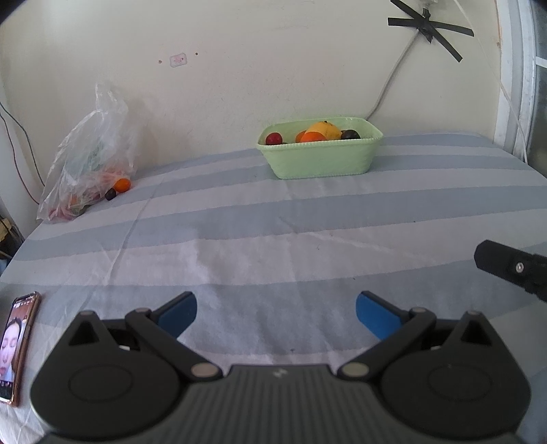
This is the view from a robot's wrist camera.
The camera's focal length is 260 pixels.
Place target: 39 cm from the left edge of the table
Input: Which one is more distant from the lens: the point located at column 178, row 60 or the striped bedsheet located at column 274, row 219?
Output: point located at column 178, row 60
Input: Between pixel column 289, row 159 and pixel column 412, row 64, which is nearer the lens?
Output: pixel column 289, row 159
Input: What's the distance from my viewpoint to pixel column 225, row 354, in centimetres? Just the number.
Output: 15.5
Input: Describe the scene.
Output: A surface covered with a striped grey and white cloth stands against a pale wall. A container of round, colourful items sits near the back, with a clear plastic bag to the left and a phone at the left edge. Black gripper parts show along the bottom.
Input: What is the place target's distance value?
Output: The given value is 39 cm.
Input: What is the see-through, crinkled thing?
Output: It is a clear plastic bag.
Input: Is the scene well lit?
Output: Yes, the scene is bright and evenly lit.
